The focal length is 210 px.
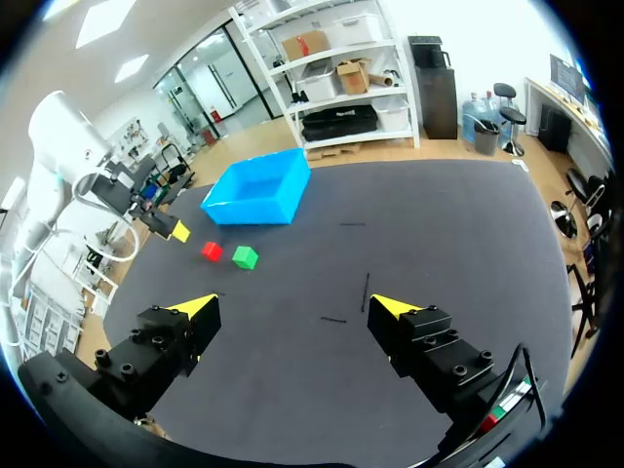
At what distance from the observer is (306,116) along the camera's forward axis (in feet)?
6.060

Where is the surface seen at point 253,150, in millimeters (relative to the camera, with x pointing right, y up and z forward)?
(-650, 1040, 2616)

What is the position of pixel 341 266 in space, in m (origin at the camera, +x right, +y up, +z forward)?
(0.061, -0.059, 0.301)

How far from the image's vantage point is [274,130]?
113.13 inches

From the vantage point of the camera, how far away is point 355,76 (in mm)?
1181

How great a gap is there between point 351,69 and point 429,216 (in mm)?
1404

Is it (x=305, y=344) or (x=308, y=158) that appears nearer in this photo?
(x=305, y=344)

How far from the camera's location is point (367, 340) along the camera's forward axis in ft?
0.710

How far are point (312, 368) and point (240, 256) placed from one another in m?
0.223

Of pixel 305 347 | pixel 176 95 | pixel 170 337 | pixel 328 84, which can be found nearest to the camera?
pixel 170 337

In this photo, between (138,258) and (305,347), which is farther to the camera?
(138,258)

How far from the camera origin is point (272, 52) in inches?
91.30

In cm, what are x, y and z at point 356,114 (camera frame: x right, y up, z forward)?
(50.0, 102.3, 162.6)

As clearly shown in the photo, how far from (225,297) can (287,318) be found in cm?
13.4

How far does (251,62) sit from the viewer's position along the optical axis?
2.602 metres

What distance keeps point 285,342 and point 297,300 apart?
0.066 m

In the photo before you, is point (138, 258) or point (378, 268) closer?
point (378, 268)

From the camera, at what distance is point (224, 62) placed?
2618mm

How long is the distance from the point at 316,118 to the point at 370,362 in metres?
1.987

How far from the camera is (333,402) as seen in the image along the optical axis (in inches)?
6.93

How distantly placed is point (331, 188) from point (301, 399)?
0.383 metres

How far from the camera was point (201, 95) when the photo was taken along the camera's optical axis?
3.190 meters

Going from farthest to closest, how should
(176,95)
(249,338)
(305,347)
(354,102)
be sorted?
(176,95)
(354,102)
(249,338)
(305,347)
